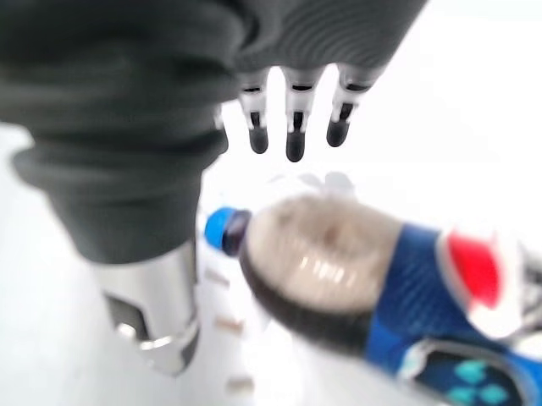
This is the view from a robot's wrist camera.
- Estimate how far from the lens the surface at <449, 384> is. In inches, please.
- 3.2 inches
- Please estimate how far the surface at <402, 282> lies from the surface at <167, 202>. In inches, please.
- 3.0 inches
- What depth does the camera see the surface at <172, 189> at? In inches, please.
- 2.3 inches
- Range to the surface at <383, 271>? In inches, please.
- 3.6 inches
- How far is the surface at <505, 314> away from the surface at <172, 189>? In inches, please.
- 3.9 inches
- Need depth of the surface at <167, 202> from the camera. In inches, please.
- 2.5 inches
